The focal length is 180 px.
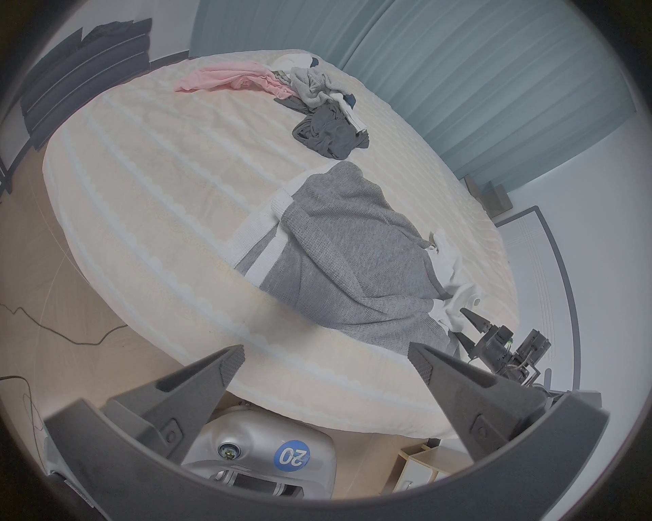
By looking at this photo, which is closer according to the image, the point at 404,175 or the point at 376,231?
the point at 376,231

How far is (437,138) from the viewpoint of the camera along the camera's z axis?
1067 millimetres

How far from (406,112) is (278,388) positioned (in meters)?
1.659

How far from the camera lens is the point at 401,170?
551mm

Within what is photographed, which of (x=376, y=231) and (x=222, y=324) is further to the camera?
(x=376, y=231)

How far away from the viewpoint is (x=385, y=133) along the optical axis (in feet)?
2.043

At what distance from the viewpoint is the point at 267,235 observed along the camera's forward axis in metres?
0.258

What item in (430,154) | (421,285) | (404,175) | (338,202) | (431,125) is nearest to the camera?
(338,202)

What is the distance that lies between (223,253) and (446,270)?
53.0 centimetres

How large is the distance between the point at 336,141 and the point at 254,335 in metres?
0.430

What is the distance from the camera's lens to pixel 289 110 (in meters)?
0.393

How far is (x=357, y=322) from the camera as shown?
0.899 ft

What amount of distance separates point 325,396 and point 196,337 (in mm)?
206

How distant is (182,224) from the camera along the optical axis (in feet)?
0.666

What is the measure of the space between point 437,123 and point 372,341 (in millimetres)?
1563

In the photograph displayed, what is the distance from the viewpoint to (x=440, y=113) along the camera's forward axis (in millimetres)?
901

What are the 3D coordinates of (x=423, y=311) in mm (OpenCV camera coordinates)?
(217, 113, 345)

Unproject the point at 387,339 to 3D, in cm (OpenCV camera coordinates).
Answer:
(11.5, 14.3, 29.2)

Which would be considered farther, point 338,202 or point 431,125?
point 431,125

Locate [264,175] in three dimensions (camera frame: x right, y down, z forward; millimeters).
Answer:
(-108, -152, 288)

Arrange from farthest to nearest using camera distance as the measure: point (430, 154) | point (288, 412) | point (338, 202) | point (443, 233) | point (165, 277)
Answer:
1. point (430, 154)
2. point (443, 233)
3. point (338, 202)
4. point (288, 412)
5. point (165, 277)

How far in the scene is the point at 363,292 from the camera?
0.950 ft

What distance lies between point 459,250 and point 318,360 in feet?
2.145
